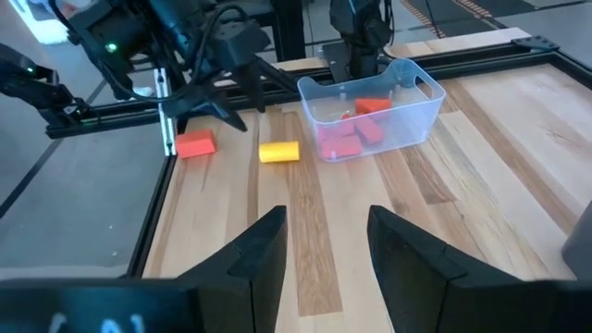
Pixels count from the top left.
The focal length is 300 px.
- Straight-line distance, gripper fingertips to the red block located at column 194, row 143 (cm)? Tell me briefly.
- 43.0 centimeters away.
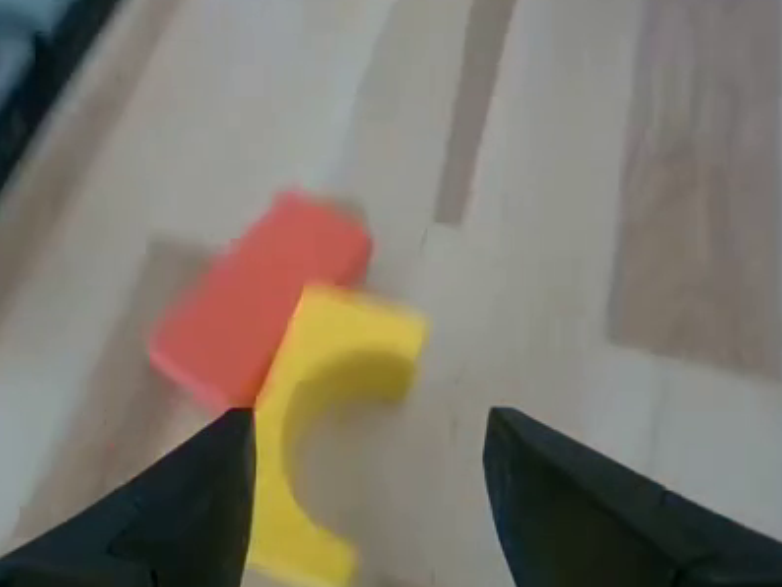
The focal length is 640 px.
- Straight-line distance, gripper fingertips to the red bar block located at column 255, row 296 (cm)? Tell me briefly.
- 6.4 centimeters away.
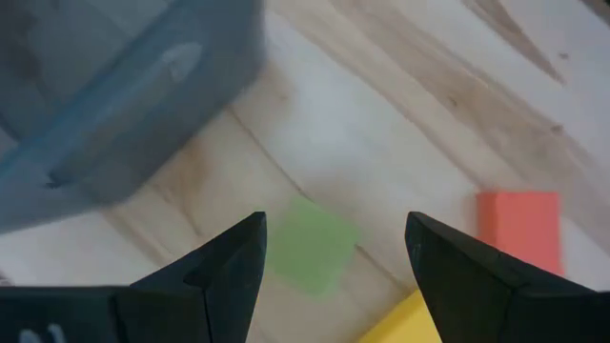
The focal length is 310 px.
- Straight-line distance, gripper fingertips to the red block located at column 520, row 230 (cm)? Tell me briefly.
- 8.4 centimeters away.
